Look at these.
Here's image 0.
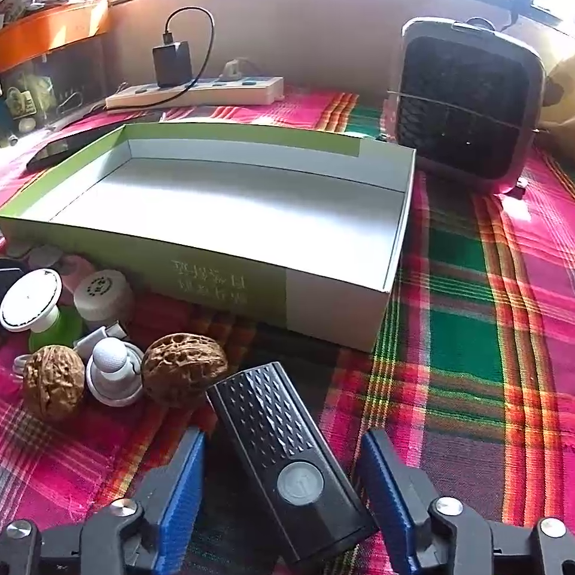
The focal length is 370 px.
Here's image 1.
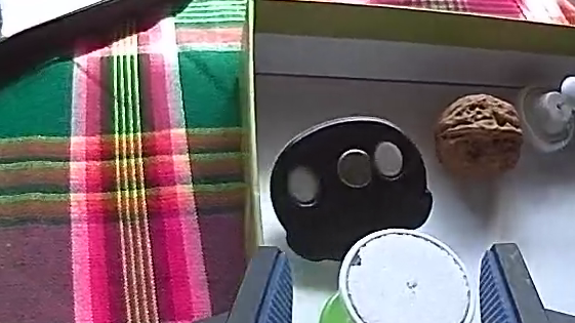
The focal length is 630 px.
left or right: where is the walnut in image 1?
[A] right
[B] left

[A] right

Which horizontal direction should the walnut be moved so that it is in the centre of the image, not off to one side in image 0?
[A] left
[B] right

[B] right

